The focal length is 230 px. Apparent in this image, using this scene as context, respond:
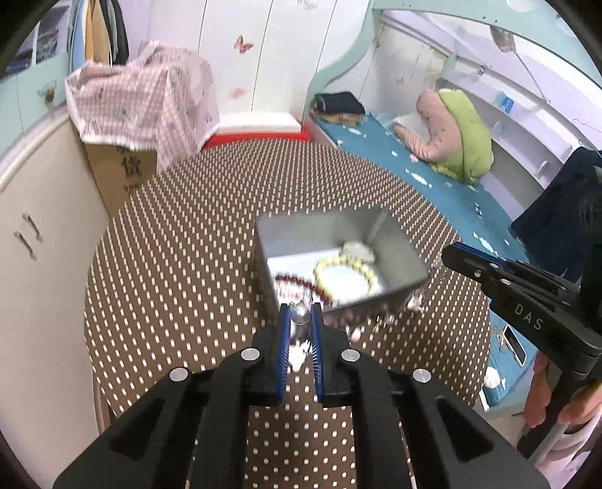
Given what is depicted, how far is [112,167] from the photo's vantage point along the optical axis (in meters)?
0.72

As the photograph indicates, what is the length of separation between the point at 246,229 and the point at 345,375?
0.784 feet

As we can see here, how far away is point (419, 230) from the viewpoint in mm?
349

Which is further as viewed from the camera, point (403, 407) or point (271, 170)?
point (271, 170)

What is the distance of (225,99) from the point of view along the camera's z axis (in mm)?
1280

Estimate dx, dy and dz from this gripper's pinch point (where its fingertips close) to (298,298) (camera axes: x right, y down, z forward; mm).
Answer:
(-3, 12, 103)

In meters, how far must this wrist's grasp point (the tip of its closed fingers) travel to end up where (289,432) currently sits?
0.12

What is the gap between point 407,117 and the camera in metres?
1.35

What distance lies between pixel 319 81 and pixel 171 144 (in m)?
1.20

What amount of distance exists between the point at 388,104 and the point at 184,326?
209.4 centimetres

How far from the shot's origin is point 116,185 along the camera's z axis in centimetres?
79.2

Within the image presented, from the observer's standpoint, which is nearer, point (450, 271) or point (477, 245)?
point (450, 271)

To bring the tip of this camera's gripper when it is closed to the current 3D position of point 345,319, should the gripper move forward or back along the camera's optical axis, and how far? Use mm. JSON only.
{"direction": "forward", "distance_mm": 63}

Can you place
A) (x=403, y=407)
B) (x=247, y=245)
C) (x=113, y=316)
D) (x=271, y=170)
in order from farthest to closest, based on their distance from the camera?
(x=271, y=170), (x=247, y=245), (x=113, y=316), (x=403, y=407)

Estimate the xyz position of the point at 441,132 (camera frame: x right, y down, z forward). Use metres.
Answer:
(0.877, -0.750, 1.129)

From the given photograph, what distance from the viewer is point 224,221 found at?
11.23 inches

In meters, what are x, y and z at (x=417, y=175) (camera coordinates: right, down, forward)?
(0.655, -0.438, 1.154)

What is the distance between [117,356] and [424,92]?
6.355ft

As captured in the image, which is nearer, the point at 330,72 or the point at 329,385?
the point at 329,385

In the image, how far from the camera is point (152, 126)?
2.068ft

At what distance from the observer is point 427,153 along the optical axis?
1.24 meters

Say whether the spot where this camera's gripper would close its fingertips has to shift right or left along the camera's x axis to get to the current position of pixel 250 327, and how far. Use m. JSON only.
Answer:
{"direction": "left", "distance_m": 0.049}

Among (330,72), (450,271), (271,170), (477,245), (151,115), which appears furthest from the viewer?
(330,72)

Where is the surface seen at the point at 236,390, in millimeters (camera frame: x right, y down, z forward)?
(-20, 42, 61)

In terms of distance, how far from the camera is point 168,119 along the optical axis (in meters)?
0.63

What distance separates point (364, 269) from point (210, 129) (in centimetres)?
127.3

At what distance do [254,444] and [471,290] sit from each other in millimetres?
348
